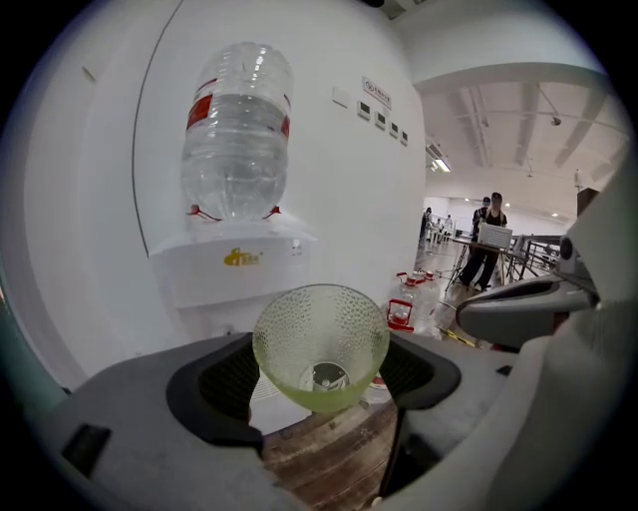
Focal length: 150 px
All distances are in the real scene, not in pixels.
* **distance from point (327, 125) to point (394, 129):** 56.3 centimeters
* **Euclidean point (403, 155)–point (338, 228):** 76.4 centimeters
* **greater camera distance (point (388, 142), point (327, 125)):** Point (388, 142)
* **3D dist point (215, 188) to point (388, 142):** 97.6 centimeters
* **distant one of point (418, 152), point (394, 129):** Point (418, 152)
